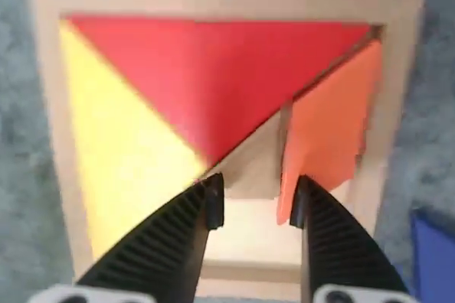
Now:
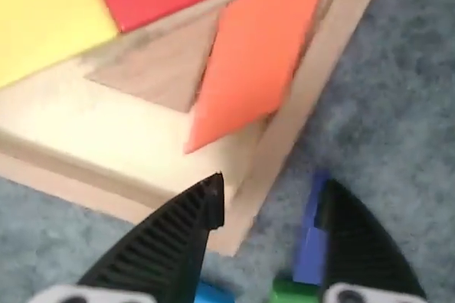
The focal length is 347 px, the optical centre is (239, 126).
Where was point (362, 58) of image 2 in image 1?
[419, 106]
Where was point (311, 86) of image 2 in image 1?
[382, 147]
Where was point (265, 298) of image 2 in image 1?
out of view
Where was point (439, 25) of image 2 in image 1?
out of view
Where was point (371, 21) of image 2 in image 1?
[415, 74]
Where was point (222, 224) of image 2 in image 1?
hidden
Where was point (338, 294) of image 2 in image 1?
on the gripper
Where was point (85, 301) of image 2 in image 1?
on the gripper
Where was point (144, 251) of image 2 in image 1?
on the gripper
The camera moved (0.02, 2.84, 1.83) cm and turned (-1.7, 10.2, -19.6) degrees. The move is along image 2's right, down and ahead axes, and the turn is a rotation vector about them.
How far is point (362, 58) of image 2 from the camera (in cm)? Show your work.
In image 1: (419, 106)
Lens distortion: small
Corrected for the turn = (419, 106) rotated by (1.7, -10.2, 19.6) degrees = (346, 145)
Disparity in y = 145 - 58 = 87 px
Pixels from centre = 145 - 126 = 19 px
Depth = (focal length * move down - pixels from centre * move ahead) / disparity = (347 * 2.84 - 19 * 1.83) / 87 = (985.48 - 34.77) / 87 = 950.71 / 87 = 10.9 cm
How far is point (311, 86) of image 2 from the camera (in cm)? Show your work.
In image 1: (382, 147)
Lens distortion: small
Corrected for the turn = (382, 147) rotated by (1.7, -10.2, 19.6) degrees = (302, 170)
Disparity in y = 170 - 86 = 84 px
Pixels from centre = 170 - 126 = 44 px
Depth = (focal length * move down - pixels from centre * move ahead) / disparity = (347 * 2.84 - 44 * 1.83) / 84 = (985.48 - 80.52) / 84 = 904.96 / 84 = 10.8 cm
